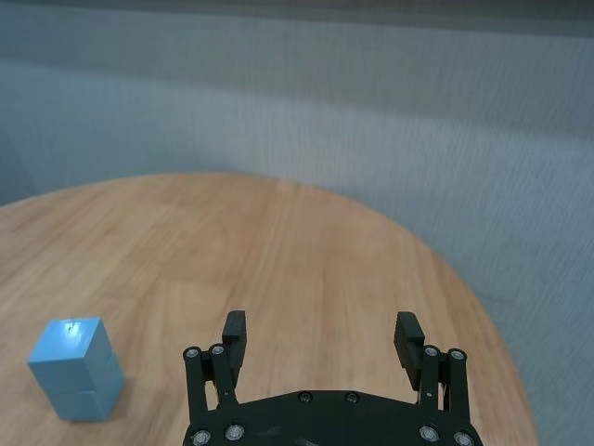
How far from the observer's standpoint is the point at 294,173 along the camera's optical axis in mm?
532

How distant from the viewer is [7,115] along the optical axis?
2.340ft

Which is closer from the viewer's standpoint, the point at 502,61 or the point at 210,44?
the point at 502,61

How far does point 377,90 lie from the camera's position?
43.1 cm

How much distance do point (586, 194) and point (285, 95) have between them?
369mm

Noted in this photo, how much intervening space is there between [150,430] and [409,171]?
1.269 ft

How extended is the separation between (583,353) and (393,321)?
0.36 meters

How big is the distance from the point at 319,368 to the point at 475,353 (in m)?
0.12

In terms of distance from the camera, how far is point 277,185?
527mm

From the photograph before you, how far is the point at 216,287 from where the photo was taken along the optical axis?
1.117 feet

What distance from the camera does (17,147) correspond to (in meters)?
0.76

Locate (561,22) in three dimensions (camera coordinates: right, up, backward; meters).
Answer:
(0.246, 0.189, -0.339)

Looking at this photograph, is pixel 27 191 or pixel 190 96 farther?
pixel 27 191

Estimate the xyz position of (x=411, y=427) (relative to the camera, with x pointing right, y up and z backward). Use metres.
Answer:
(0.032, -0.057, -0.103)

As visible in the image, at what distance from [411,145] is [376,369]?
282mm

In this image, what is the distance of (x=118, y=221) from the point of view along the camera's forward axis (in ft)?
1.42

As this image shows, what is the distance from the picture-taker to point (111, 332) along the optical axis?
0.29 m

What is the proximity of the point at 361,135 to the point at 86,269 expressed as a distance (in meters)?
0.35

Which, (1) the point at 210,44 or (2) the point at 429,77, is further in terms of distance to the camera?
(1) the point at 210,44

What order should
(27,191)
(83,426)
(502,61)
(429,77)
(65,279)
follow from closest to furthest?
(83,426) → (65,279) → (502,61) → (429,77) → (27,191)

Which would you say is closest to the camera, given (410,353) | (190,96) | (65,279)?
(410,353)

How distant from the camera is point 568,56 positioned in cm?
34.8

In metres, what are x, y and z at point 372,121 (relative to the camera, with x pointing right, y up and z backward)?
(0.093, 0.128, -0.451)
